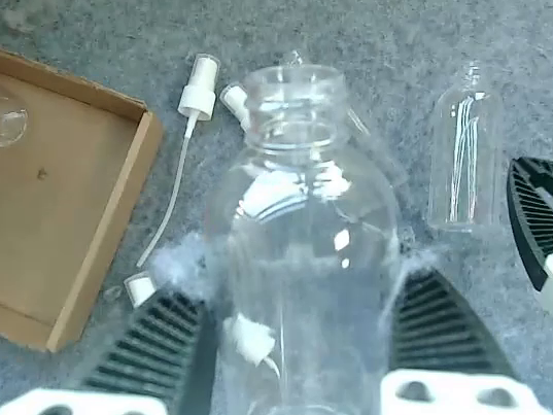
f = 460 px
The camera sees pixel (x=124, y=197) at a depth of 30 centimetres.
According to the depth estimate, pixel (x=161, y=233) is 32 centimetres from the camera.
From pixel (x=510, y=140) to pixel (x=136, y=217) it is 26 centimetres.
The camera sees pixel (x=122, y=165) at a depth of 32 centimetres.
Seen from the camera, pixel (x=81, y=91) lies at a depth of 31 centimetres.
